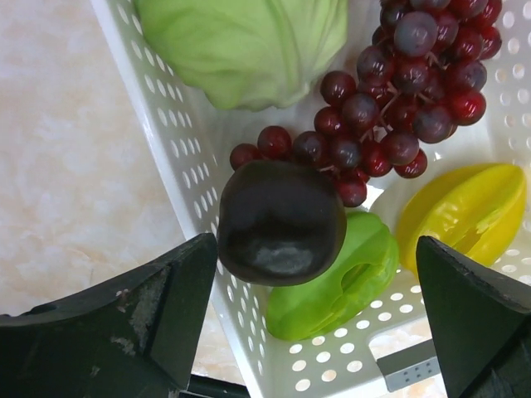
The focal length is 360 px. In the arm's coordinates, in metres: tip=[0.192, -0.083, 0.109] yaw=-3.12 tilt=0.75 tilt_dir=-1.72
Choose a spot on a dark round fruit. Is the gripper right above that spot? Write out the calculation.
Dark round fruit: pixel (280, 222)
Where the gripper would land: (311, 242)
Error right in the picture: about -0.014 m
Error up in the picture: about 0.008 m
Picture right, in the arm's axes = (cos(yaw), sin(yaw)) = (cos(-3.12), sin(-3.12)) = (-1.000, -0.022)
Picture up, in the arm's axes = (-sin(yaw), cos(yaw)) = (0.022, -1.000)
Move = error right * picture right + error up * picture up = -0.014 * (-1.000, -0.022) + 0.008 * (0.022, -1.000) = (0.014, -0.008) m
New position = tip + move = (0.192, -0.083) + (0.014, -0.008) = (0.206, -0.091) m
Length of the move = sqrt(0.014^2 + (-0.008)^2) = 0.016 m
Lined up (within 0.02 m)? 0.016 < 0.02, so yes
